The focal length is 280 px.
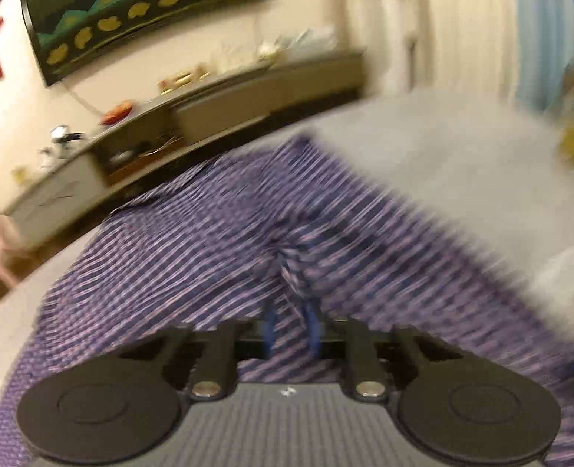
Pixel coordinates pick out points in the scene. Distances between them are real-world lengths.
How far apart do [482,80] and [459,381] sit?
182.9cm

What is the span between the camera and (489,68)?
105.1 centimetres

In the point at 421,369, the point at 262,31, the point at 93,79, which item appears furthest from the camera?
the point at 262,31

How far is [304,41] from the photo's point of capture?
55.64 inches

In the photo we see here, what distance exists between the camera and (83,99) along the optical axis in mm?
1078

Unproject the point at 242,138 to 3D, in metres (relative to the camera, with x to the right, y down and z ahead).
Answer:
(-0.246, -0.527, 1.466)

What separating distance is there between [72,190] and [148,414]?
4.770 ft

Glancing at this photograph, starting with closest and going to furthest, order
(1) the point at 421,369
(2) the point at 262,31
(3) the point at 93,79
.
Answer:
1. (1) the point at 421,369
2. (3) the point at 93,79
3. (2) the point at 262,31

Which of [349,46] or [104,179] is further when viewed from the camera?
[349,46]

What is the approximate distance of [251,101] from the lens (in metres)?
1.302

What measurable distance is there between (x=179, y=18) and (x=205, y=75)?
0.402 m

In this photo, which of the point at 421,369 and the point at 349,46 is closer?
the point at 421,369

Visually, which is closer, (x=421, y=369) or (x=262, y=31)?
(x=421, y=369)

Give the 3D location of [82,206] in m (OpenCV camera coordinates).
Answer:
(-1.031, -0.143, 1.113)

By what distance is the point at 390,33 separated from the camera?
1.265m

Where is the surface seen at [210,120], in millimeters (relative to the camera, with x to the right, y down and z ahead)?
(-382, -566, 1262)

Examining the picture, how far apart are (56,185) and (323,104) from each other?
1557 millimetres

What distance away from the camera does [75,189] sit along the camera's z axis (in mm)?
1055

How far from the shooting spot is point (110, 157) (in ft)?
3.968

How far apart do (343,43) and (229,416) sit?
6.627 ft

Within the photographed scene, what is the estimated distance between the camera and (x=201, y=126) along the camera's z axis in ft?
4.139

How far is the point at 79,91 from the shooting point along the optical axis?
1.037 m

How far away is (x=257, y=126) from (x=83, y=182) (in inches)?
38.47
